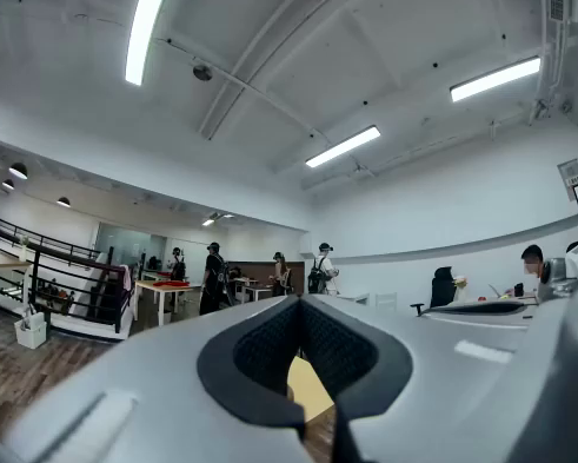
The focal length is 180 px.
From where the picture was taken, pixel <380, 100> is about 2.06 meters away.
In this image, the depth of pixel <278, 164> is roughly 3.90 meters.
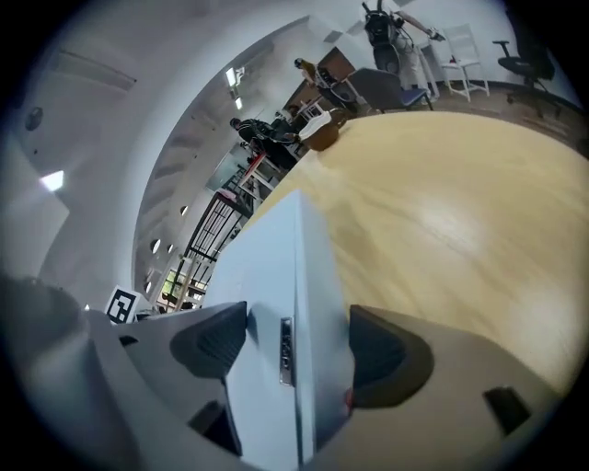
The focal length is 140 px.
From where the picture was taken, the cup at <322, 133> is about 0.29 meters away.
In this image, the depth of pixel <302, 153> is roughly 3.45 meters.
